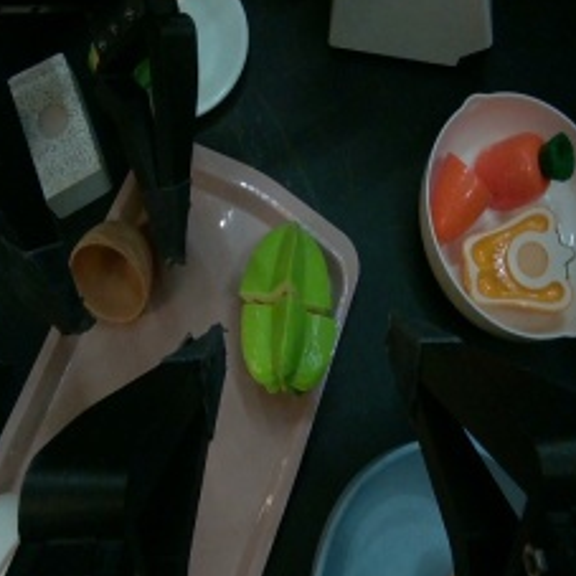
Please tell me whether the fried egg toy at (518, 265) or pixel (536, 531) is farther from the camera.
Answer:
the fried egg toy at (518, 265)
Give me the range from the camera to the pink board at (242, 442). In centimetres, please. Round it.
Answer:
23cm
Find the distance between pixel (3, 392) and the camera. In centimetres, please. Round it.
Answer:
23cm
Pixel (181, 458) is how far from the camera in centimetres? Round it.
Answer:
11cm
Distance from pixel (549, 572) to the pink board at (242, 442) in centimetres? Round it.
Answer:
18cm
